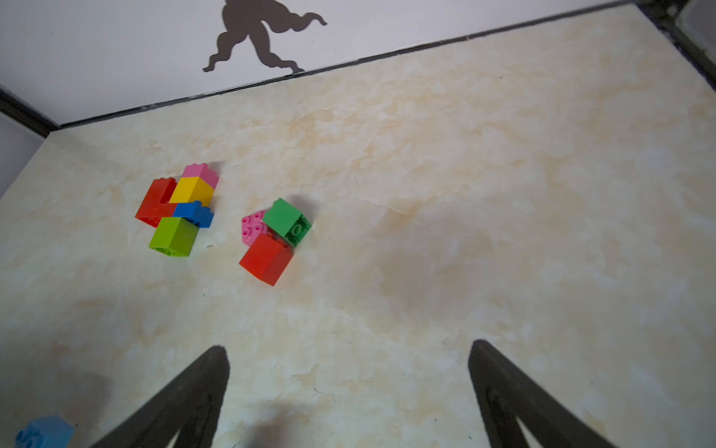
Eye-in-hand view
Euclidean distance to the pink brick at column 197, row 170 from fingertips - 347mm
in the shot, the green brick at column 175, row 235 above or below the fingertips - above
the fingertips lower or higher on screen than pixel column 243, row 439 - higher
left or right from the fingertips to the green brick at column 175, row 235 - left
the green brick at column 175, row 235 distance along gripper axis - 200mm
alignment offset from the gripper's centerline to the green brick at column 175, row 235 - left: 215mm, down: 70mm
